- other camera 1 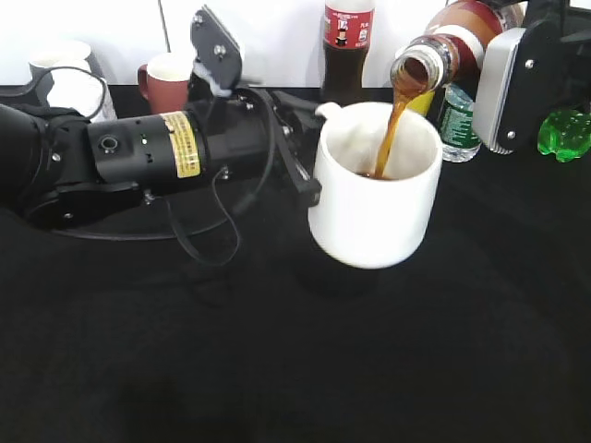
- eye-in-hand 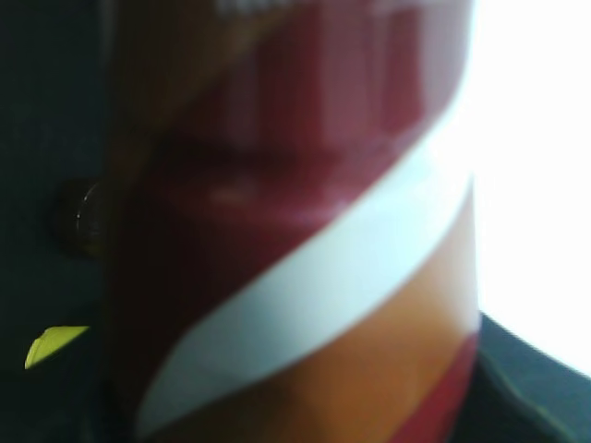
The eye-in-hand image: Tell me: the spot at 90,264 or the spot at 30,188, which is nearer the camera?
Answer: The spot at 30,188
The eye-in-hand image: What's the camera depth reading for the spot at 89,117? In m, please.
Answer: Approx. 0.409 metres
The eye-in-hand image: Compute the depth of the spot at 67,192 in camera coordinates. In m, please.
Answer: Approx. 0.372 metres
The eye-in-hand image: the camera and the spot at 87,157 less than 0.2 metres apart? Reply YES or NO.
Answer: NO
